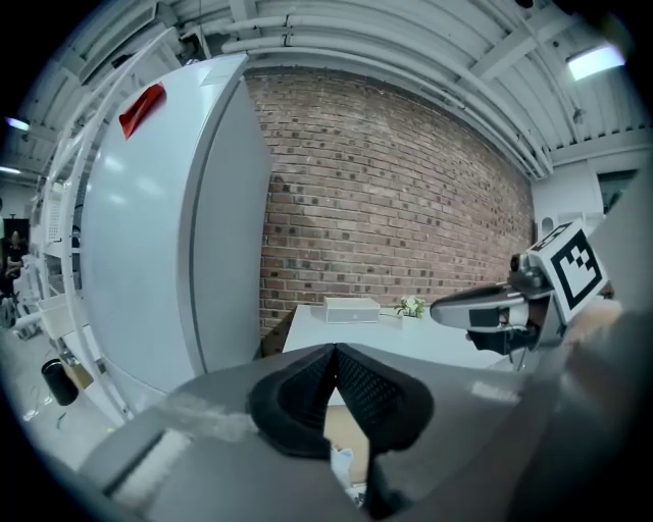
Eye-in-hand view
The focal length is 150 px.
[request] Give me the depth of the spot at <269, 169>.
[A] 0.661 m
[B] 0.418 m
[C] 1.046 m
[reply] [A] 0.661 m
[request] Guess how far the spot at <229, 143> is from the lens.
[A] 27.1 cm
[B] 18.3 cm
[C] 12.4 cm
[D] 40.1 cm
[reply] [A] 27.1 cm
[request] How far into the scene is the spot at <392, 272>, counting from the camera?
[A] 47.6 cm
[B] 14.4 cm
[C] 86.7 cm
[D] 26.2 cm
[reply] [C] 86.7 cm
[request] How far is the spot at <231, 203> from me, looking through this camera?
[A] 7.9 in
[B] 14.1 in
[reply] [B] 14.1 in
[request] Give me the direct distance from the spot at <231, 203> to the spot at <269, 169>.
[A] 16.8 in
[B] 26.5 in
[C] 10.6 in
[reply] [A] 16.8 in
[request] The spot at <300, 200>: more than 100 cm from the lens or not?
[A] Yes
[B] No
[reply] [B] No
